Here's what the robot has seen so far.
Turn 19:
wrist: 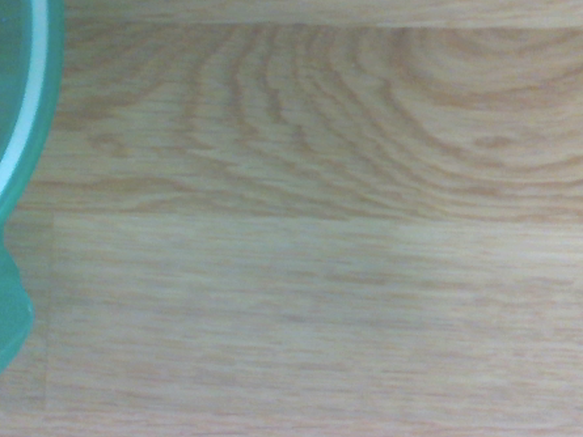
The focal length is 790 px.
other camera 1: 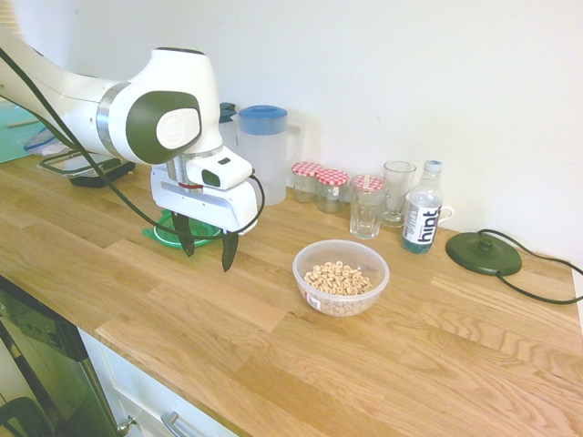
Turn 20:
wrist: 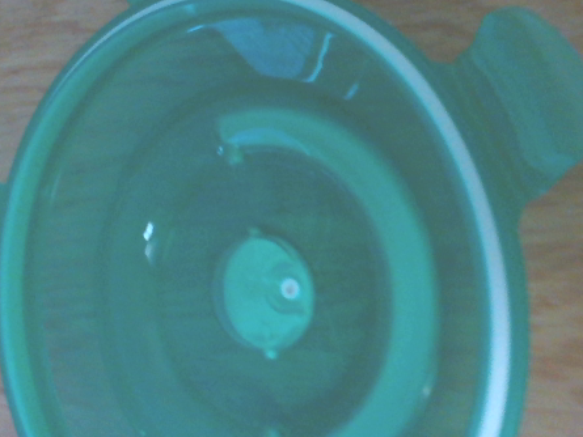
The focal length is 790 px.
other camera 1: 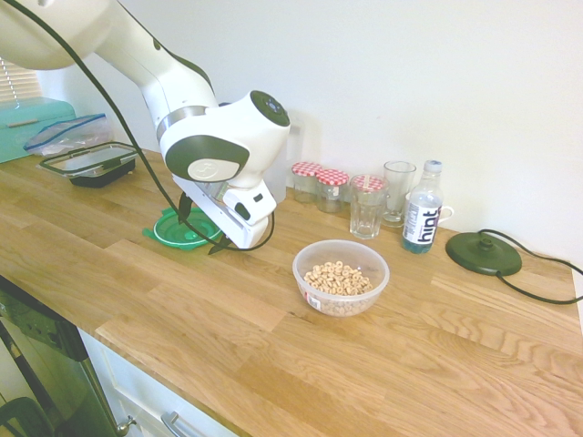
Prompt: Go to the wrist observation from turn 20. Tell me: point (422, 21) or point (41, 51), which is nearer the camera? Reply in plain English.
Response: Point (422, 21) is in front.

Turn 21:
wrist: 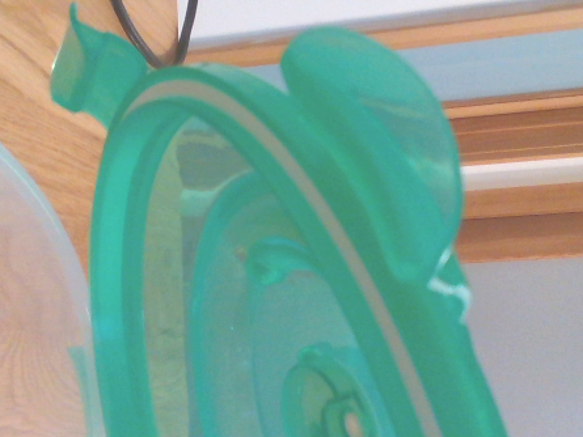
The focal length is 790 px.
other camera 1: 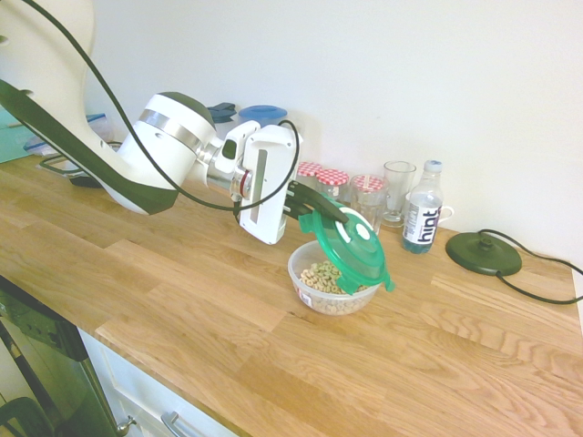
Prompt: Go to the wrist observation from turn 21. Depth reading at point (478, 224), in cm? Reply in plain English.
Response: I'd estimate 294.9 centimeters.

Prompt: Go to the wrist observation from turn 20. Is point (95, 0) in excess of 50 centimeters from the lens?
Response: No

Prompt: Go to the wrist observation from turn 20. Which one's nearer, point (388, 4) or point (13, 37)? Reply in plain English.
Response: Point (388, 4) sits closer.

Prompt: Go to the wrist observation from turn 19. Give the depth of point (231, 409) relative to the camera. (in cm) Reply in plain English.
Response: 18.2 centimeters from the camera.

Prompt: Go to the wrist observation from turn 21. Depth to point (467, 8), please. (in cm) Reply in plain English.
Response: Roughly 100.2 centimeters.

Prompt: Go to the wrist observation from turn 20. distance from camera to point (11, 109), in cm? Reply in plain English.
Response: That's 30.8 centimeters.

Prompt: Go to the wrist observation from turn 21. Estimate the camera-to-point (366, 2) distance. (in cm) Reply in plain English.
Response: It's roughly 99.5 centimeters from the lens.

